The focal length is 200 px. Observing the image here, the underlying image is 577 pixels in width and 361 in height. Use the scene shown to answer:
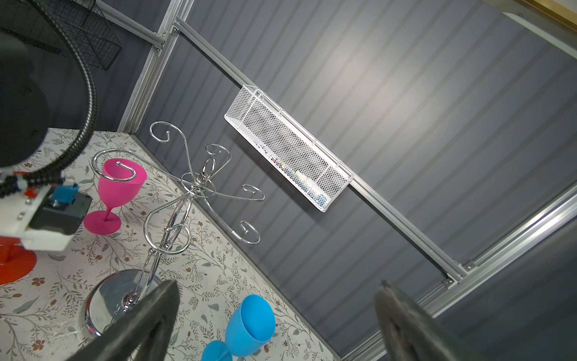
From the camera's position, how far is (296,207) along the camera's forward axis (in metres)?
0.692

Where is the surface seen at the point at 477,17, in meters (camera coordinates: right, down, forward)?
(0.473, -0.351, 0.478)

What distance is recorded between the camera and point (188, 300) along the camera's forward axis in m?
0.507

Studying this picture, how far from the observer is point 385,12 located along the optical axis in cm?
53.5

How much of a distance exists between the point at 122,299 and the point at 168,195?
37.3 cm

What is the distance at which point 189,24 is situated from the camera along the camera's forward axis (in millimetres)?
750

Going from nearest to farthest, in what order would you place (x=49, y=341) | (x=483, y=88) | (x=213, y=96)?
1. (x=49, y=341)
2. (x=483, y=88)
3. (x=213, y=96)

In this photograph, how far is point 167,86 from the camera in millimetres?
816

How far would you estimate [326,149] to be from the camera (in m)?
0.623

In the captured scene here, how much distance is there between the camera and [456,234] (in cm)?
54.6

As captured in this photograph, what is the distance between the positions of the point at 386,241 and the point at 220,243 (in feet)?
1.779

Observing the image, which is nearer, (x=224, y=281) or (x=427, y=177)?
(x=427, y=177)

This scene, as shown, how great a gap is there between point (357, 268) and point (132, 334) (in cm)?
69.3

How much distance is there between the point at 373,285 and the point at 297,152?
18.27 inches

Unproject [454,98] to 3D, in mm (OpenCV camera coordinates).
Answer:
(447, -184, 509)

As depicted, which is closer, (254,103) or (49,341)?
(49,341)

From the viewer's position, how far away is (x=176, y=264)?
557mm

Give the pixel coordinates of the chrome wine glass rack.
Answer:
(193, 187)
